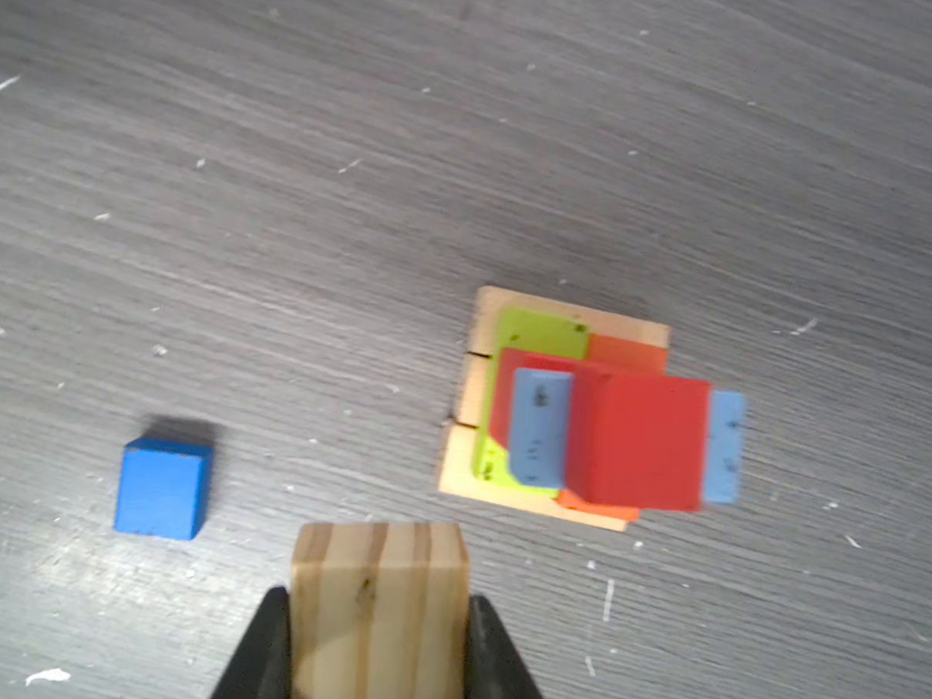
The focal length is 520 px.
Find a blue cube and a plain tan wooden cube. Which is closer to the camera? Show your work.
Blue cube: at (166, 468), depth ≈ 18.9 cm
Plain tan wooden cube: at (376, 577), depth ≈ 8.0 cm
Depths: 8.0 < 18.9
Closer to the camera: plain tan wooden cube
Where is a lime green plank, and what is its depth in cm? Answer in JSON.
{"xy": [541, 333], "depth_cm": 18.0}
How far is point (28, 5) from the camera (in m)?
0.197
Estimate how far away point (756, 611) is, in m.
0.217
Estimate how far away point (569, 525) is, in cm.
21.2
